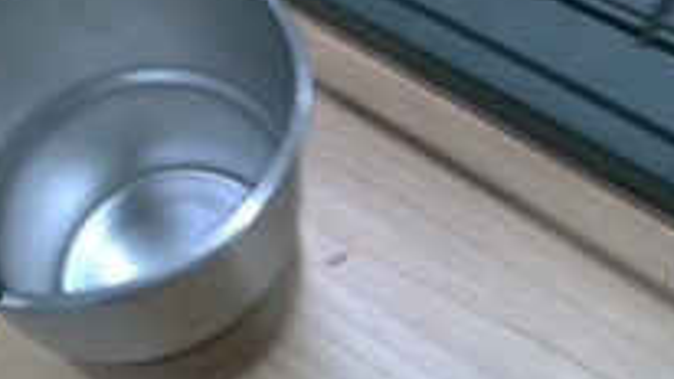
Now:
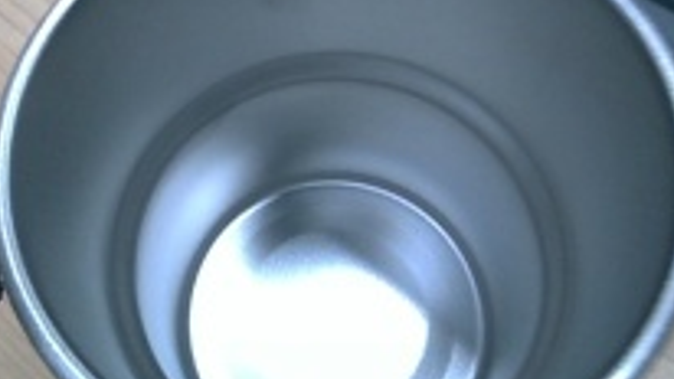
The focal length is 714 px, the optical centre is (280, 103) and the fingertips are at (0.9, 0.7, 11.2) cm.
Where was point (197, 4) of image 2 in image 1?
[32, 34]
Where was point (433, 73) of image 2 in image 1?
[226, 80]
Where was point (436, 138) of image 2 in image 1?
[239, 129]
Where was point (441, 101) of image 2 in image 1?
[235, 101]
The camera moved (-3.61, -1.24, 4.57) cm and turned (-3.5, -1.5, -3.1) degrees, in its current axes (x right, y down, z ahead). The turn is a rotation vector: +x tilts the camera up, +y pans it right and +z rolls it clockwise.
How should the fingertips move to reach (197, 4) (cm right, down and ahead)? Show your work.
Same point in image 1: (32, 34)
Lens distortion: small
Without the rotation = (32, 34) rotated by (3.5, 1.5, 3.1) degrees = (56, -22)
Disparity in x = 56 − 197 = -141 px
Pixels from centre = 56 − 280 = -224 px
Depth = (focal length × move right − pixels from centre × move ahead) / disparity = (714 × (-3.61) − (-224) × 4.57) / (-141) = (-2577.54 − (-1023.68)) / (-141) = -1553.86 / (-141) = 11.0 cm
Right of the camera = (x − centre x) × depth / focal length = (197 − 280) × 11.0 / 714 = -1.3 cm
Down from the camera = (y − centre y) × depth / focal length = (4 − 103) × 11.0 / 714 = -1.5 cm
From the fingertips = (right, down, depth) − fingertips = (-1.3, -1.5, 11.0) − (0.9, 0.7, 11.2) = (-2.2, -2.2, -0.2) cm
Between the fingers? no
